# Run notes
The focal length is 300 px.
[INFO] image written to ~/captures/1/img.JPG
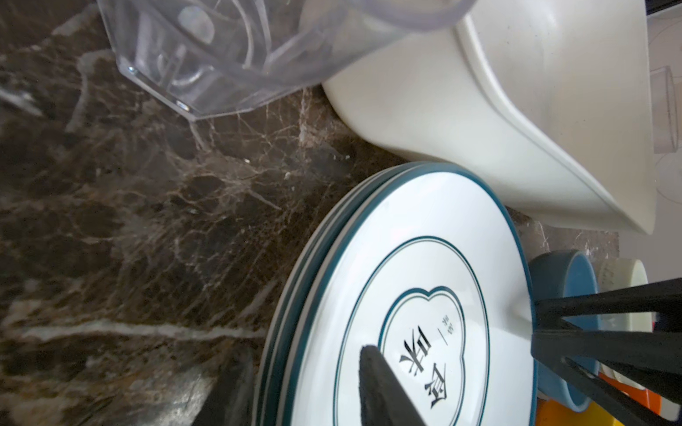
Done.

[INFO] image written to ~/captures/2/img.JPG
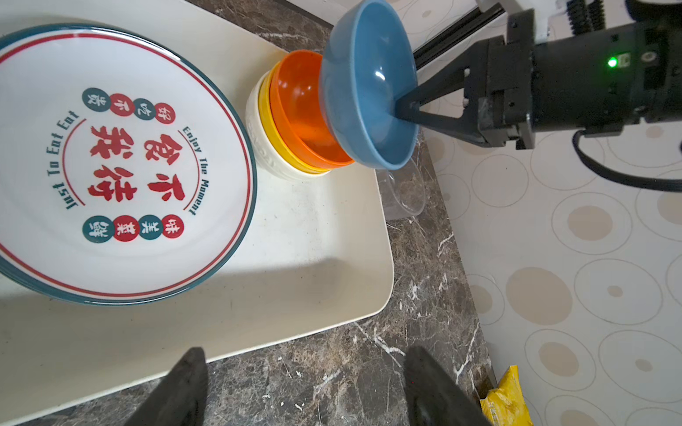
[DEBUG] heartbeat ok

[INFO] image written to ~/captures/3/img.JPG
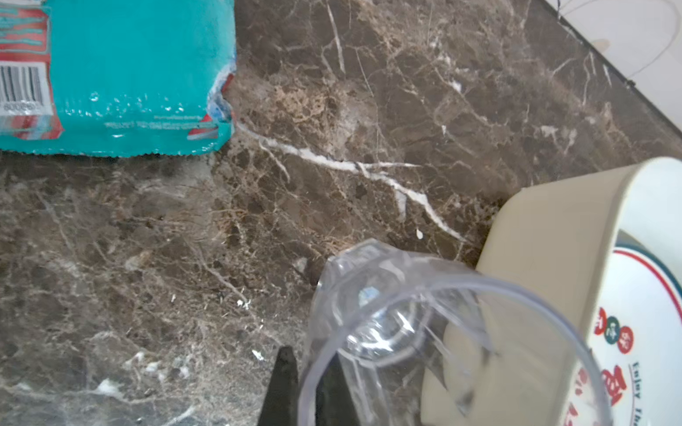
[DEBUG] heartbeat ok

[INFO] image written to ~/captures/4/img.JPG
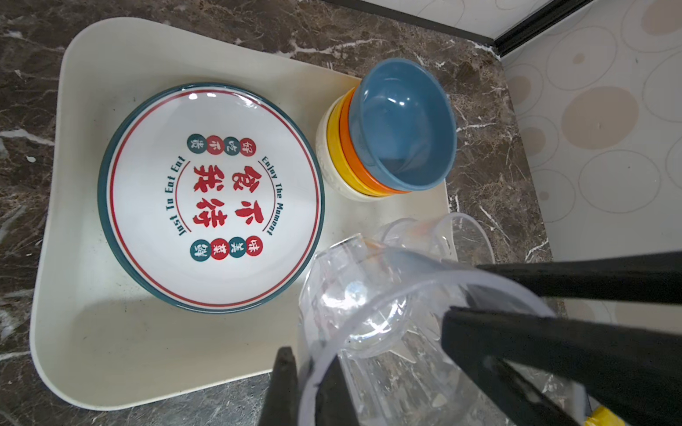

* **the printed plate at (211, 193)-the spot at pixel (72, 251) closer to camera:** The spot at pixel (72, 251).
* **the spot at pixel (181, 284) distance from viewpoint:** 235 millimeters.
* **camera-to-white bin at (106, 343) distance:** 220 millimeters.
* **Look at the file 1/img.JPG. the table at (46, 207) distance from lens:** 78 millimeters.
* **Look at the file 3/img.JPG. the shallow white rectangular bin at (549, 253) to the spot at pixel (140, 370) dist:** 213 millimeters.
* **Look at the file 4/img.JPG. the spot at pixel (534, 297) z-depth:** 115 millimeters.
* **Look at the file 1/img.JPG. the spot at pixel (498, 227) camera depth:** 196 millimeters.
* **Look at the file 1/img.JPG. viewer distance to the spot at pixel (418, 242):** 161 millimeters.
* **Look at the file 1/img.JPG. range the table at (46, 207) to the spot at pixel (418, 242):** 152 millimeters.
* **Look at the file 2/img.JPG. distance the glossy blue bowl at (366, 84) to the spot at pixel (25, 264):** 267 millimeters.
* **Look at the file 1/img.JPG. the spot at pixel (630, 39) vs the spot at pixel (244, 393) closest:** The spot at pixel (244, 393).
